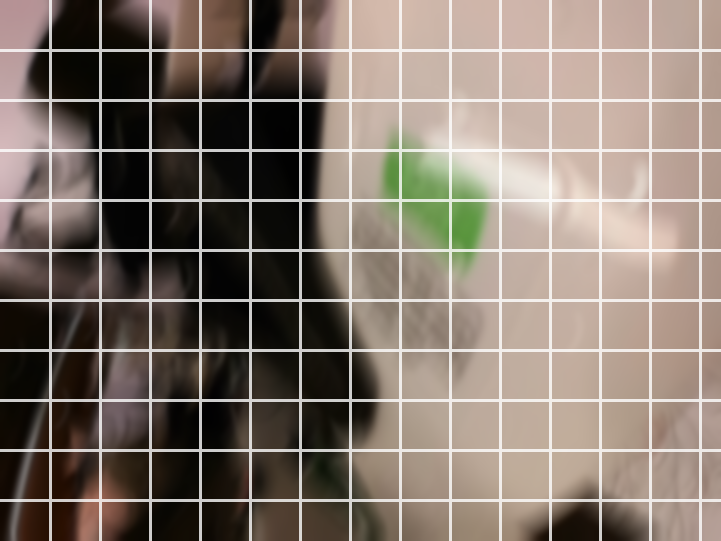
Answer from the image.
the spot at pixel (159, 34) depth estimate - 5 inches
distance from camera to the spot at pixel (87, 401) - 135 inches
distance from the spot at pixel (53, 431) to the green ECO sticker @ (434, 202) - 194 inches
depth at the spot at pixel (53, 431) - 120 inches
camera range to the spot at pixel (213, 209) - 3 inches
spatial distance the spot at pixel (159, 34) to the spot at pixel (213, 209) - 5 inches
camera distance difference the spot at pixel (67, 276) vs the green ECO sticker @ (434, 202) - 24 inches
